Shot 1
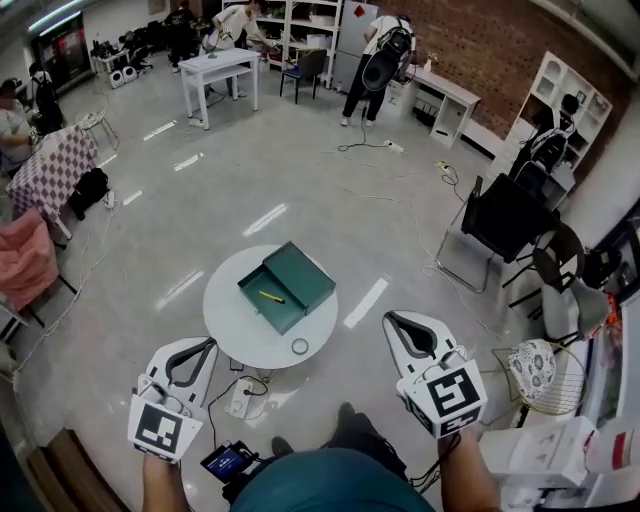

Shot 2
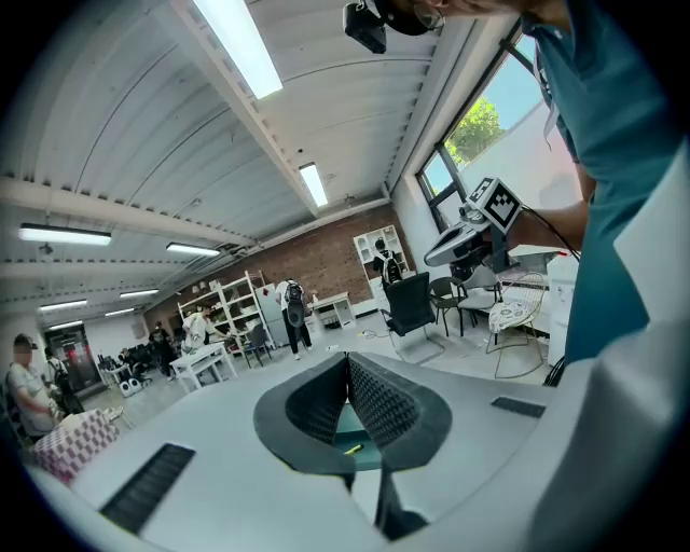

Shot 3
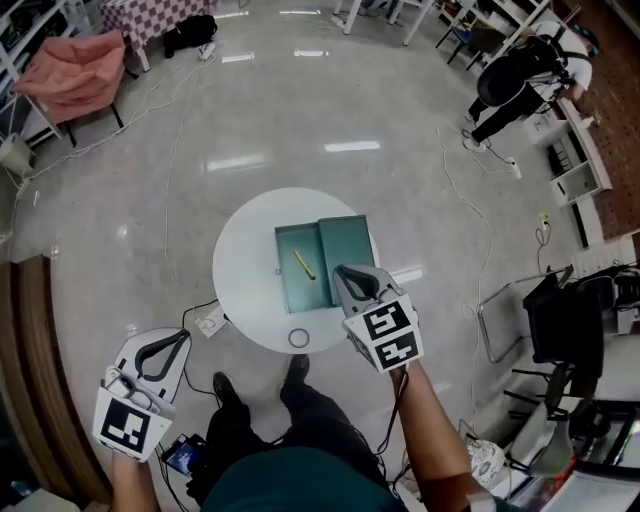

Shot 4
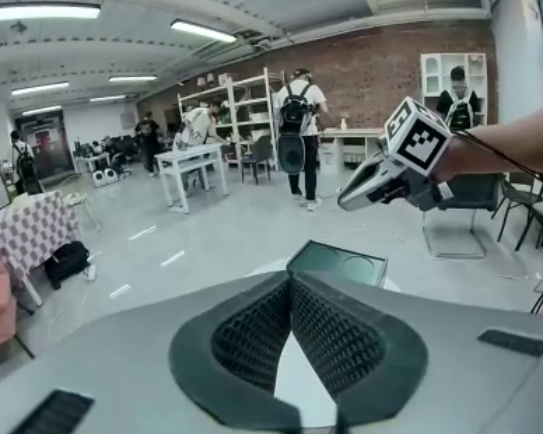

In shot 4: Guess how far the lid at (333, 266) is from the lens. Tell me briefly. Roughly 0.63 m from the viewpoint.
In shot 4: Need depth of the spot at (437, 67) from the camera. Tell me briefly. 2.40 m or so.
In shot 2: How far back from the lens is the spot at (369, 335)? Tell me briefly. That's 3.24 m.
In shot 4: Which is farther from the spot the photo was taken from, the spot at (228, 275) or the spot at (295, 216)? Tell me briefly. The spot at (295, 216), by depth.
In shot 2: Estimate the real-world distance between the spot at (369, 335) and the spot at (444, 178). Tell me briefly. Estimated: 3.54 m.
